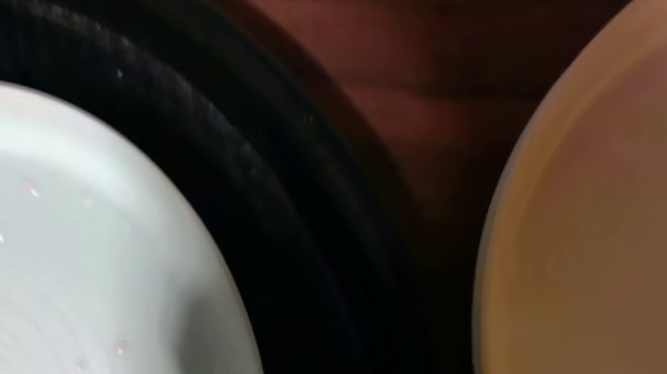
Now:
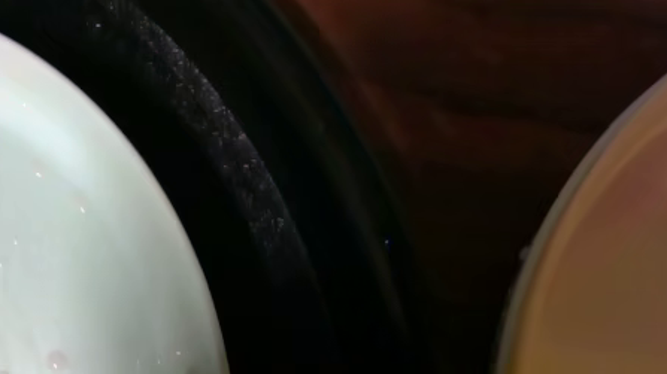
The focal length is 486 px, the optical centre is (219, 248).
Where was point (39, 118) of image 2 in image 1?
[84, 156]
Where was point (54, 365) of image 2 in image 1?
[119, 351]
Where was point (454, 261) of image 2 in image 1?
[440, 226]
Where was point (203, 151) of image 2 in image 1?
[217, 163]
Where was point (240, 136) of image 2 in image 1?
[246, 147]
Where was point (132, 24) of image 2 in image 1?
[147, 69]
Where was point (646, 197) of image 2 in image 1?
[602, 148]
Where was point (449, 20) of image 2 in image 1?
[412, 21]
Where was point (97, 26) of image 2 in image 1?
[119, 75]
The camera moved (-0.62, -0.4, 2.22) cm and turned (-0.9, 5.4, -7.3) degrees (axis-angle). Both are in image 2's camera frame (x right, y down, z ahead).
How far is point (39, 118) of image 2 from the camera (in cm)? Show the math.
Same point in image 1: (84, 156)
Lens distortion: small
With the camera's turn undone = (84, 156) rotated by (0.9, -5.4, 7.3) degrees = (47, 125)
Disparity in x = 47 − 39 = 8 px, too small to triangulate
Depth ≈ 10.9 cm
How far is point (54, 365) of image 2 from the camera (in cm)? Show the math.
Same point in image 1: (119, 351)
Lens distortion: small
With the camera's turn undone = (119, 351) rotated by (0.9, -5.4, 7.3) degrees = (58, 329)
Disparity in y = 329 − 365 = -36 px
Pixels from centre = 329 − 248 = 81 px
Depth = (focal length × move down − pixels from centre × move ahead) ÷ disparity = (486 × (-0.4) − 81 × 2.22) ÷ (-36) = (-194.4 − 179.82) ÷ (-36) = -374.22 ÷ (-36) = 10.4 cm
